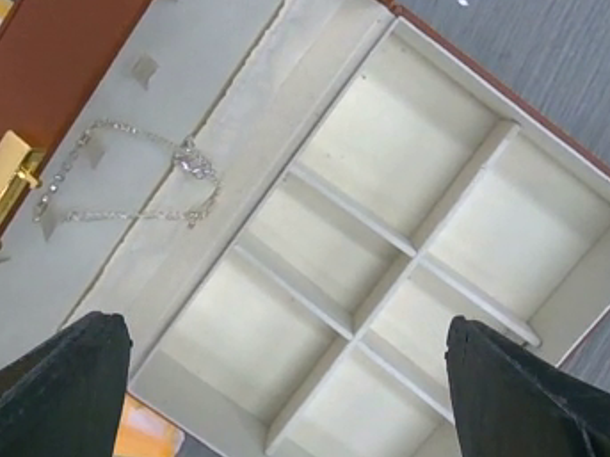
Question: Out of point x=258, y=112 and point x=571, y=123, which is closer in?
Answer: Point x=258, y=112 sits closer.

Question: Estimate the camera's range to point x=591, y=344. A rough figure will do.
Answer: It's 40cm away.

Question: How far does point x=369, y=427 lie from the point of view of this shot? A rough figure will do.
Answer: Maybe 41cm.

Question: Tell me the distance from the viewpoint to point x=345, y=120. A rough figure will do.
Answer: Looks like 37cm.

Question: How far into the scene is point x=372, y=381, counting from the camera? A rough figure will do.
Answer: Estimated at 40cm.

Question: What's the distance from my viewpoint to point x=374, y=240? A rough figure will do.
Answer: Approximately 38cm.

